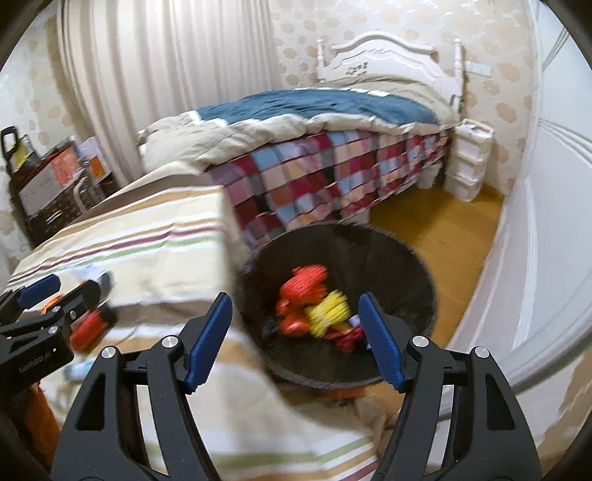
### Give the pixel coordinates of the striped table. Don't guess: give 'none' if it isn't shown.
(148, 252)

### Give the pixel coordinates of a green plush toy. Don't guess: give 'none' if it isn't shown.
none

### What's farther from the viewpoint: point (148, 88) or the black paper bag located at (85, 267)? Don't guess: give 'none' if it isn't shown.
none

